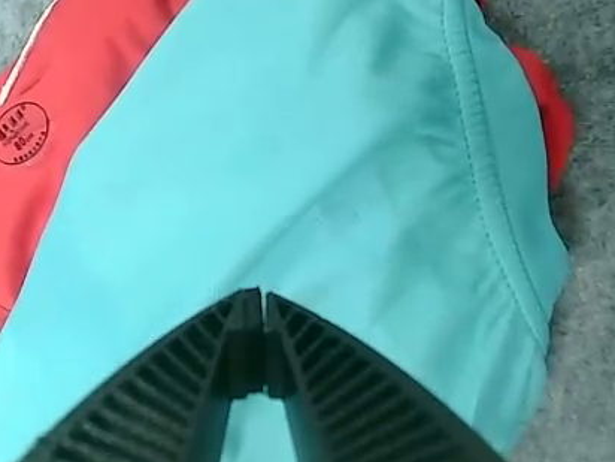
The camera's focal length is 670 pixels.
I'd like the distance from the camera to the spot at pixel [502, 371].
Answer:
22 centimetres
For the spot at pixel [2, 443] and the spot at pixel [296, 181], whose distance to the camera is larger?
Answer:
the spot at pixel [2, 443]
What's the depth of the spot at pixel [391, 228] in this frame?
Answer:
21 centimetres
How far are the spot at pixel [296, 181] and the spot at pixel [430, 150] from each other?
Answer:
4 centimetres
What depth does the camera see the spot at pixel [430, 150] at?
Answer:
21 centimetres
Could you estimate how far the spot at pixel [244, 220] is from the camera?
Answer:
22 centimetres
